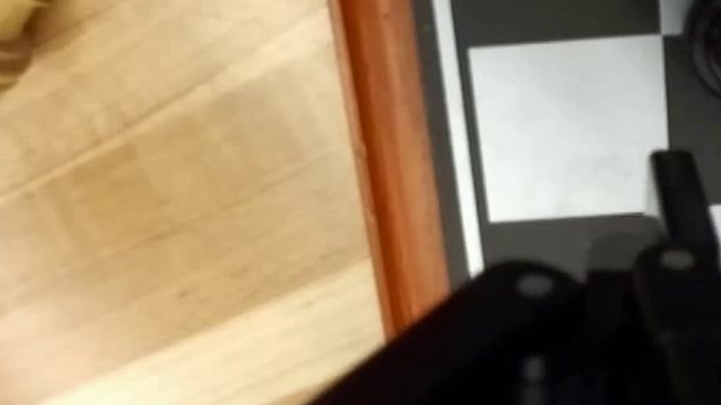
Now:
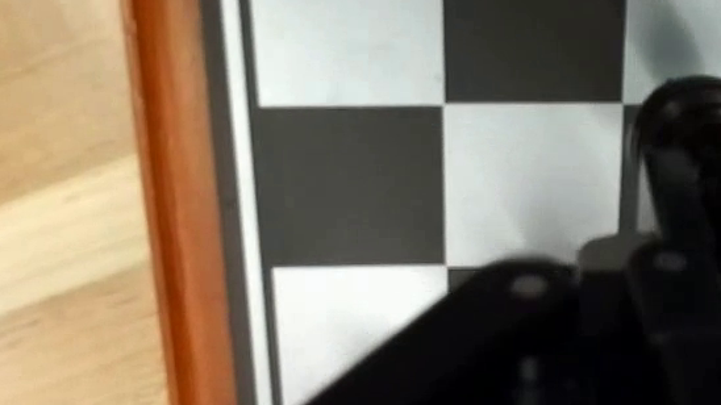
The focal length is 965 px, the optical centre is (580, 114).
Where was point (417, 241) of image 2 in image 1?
hidden
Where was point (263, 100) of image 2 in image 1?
[493, 215]
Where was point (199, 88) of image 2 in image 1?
[427, 202]
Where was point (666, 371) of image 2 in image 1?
on the gripper
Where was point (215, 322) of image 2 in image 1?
out of view
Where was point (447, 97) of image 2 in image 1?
hidden
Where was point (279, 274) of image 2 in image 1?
hidden
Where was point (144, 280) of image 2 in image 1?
hidden
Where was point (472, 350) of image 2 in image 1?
on the gripper
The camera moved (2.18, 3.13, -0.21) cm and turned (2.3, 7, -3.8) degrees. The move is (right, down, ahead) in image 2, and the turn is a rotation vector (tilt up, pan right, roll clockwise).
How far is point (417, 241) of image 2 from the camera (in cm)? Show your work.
Match in image 1: hidden, so can't triangulate
Estimated depth ≈ 22.0 cm
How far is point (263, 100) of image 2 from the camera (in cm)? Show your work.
Match in image 1: (493, 215)
Lens distortion: small
With the camera's turn undone = (493, 215) rotated by (-2.3, -7, 3.8) degrees = (364, 247)
Shift in y = 247 − 100 = 147 px
Pixels from centre = 247 − 114 = 133 px
Depth = (focal length × move down − pixels from centre × move ahead) ÷ shift = (965 × 3.13 − 133 × (-0.21)) ÷ 147 = (3020.45 − (-27.93)) ÷ 147 = 3048.38 ÷ 147 = 20.7 cm
